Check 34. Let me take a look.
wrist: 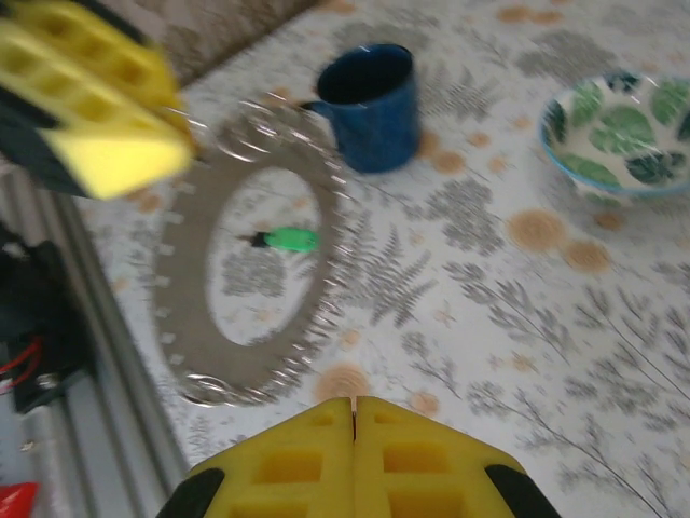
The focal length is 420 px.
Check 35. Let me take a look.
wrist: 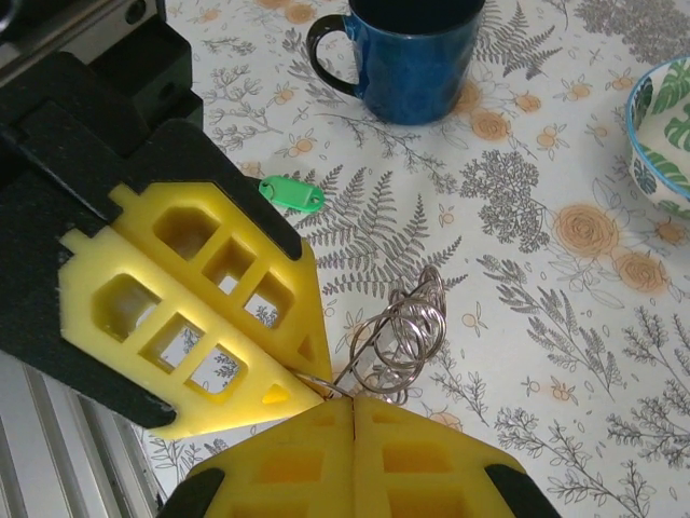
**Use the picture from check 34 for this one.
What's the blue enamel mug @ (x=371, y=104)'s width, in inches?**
3.4 inches

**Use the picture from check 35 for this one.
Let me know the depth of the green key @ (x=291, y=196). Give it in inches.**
12.0 inches

